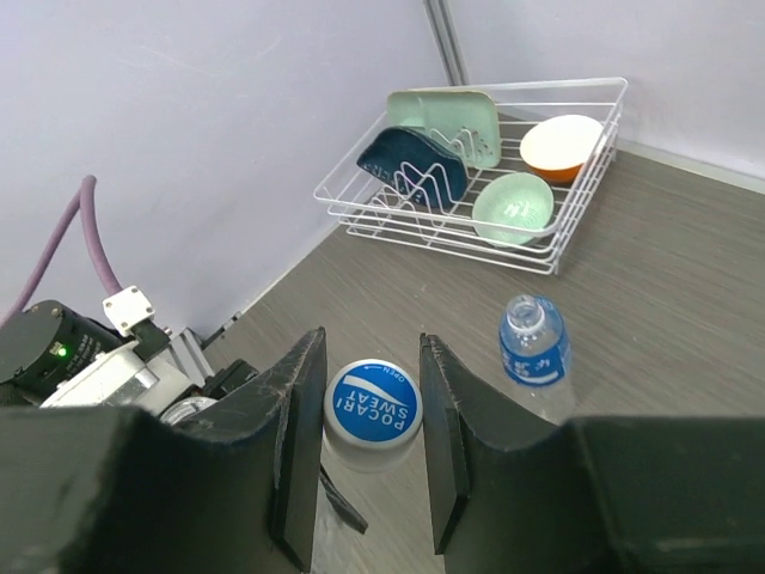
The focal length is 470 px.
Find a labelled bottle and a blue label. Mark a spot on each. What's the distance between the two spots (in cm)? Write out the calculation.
Labelled bottle: pixel (534, 347), depth ≈ 40.4 cm
Blue label: pixel (373, 400), depth ≈ 13.0 cm
Gap in the image plane ≈ 13.5 cm
Depth gap = 40.4 - 13.0 = 27.4 cm
Straight-line distance = sqrt(gap in the image plane^2 + depth gap^2) = sqrt(13.5^2 + 27.4^2) = 30.5 cm
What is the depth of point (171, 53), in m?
0.64
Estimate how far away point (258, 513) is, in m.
0.07
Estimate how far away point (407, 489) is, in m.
0.55
